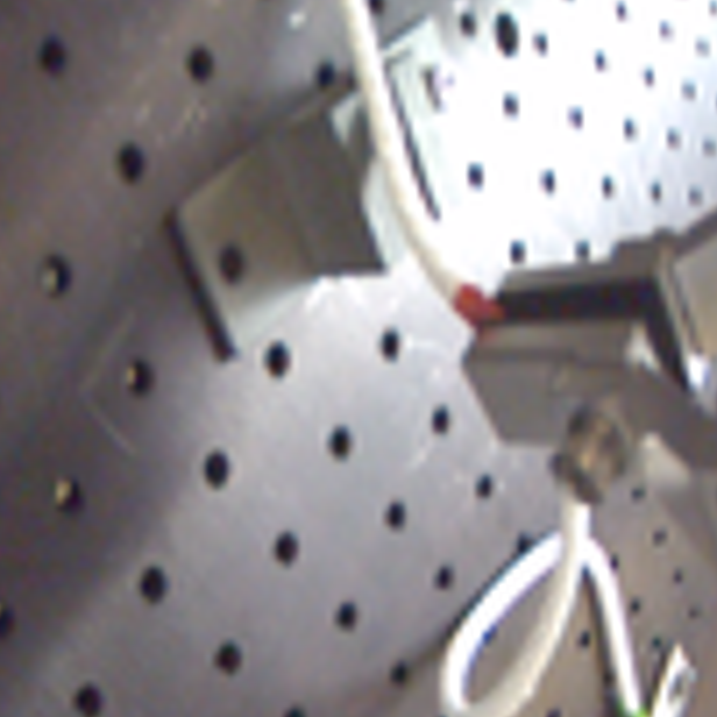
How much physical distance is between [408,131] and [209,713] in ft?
0.352

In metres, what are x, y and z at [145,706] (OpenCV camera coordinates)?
(-0.046, 0.057, 0.152)

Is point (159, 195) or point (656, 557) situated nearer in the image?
point (159, 195)

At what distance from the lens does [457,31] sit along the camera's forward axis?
199 millimetres

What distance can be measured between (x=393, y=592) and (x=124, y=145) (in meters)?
0.108

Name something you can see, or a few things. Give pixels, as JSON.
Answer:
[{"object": "cable", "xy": [415, 216]}]

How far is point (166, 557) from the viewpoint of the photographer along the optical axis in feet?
0.503

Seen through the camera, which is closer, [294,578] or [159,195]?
[159,195]

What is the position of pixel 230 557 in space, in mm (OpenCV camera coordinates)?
(-28, 33, 162)

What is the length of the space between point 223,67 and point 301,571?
0.089 metres

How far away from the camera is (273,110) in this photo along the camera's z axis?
0.166 metres

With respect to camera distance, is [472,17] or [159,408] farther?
[472,17]

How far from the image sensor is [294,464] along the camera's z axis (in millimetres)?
172

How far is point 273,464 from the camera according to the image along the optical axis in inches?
6.62

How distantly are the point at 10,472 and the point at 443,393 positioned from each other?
112 millimetres

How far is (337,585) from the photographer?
0.181m

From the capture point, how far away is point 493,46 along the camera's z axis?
8.18 inches

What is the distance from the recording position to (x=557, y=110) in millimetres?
227
